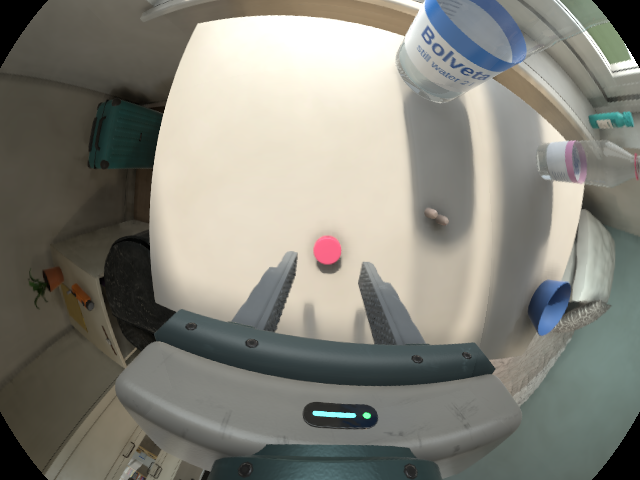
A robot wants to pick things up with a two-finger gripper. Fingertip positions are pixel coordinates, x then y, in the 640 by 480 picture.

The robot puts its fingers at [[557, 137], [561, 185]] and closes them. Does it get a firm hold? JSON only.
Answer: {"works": true}

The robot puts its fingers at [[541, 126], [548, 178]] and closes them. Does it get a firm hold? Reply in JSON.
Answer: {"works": false, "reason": "misses"}

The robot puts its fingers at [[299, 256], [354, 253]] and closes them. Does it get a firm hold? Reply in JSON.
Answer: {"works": true}

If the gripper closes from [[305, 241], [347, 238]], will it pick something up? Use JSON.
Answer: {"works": true}

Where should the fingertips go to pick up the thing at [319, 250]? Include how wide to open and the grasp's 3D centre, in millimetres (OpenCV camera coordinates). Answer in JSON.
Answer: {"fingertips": [[305, 247], [348, 248]], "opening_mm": 53, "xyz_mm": [8, 10, 264]}

